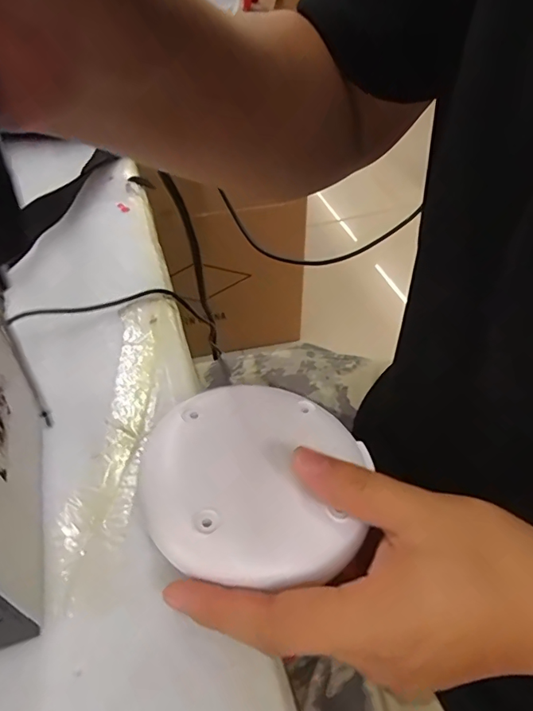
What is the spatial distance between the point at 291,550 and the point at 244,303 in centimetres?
104.1

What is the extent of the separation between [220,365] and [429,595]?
37.9cm

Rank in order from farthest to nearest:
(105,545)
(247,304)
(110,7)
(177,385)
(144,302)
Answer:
(247,304) → (144,302) → (177,385) → (105,545) → (110,7)

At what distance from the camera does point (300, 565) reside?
0.190 m

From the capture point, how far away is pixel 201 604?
0.180m

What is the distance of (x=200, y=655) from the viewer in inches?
7.18

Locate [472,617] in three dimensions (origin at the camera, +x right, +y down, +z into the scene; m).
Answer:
(0.072, 0.091, 0.165)

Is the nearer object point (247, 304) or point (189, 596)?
point (189, 596)

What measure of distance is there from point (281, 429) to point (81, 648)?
122mm

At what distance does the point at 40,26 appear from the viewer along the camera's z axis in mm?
115

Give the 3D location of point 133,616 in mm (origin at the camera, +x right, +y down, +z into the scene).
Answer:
(-54, 105, 192)

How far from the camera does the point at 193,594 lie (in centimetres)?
18.3

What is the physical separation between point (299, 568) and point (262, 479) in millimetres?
39

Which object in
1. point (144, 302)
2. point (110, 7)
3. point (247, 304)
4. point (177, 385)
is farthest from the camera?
point (247, 304)

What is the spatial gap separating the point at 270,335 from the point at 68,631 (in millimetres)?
1158

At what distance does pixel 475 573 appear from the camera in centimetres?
17.0

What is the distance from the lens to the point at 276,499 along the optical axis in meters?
0.204

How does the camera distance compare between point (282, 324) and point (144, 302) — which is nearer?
point (144, 302)

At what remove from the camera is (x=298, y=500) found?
0.207 meters

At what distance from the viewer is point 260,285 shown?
47.42 inches

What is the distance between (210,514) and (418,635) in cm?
8.8

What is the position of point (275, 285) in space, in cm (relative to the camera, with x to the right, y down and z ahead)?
(2.4, -18.2, 123.0)

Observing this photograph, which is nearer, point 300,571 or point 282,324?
point 300,571
